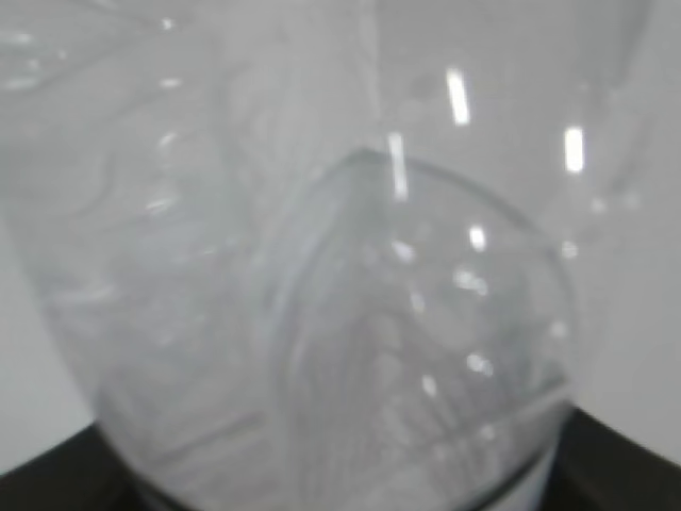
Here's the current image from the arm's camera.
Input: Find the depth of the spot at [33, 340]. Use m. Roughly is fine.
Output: approximately 0.37 m
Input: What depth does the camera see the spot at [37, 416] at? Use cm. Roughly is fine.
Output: approximately 36 cm
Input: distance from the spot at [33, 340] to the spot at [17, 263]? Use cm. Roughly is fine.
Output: approximately 6 cm
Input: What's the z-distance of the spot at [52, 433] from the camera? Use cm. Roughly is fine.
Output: approximately 36 cm
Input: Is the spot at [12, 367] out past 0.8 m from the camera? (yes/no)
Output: no
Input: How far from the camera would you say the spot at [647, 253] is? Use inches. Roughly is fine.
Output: approximately 11 in
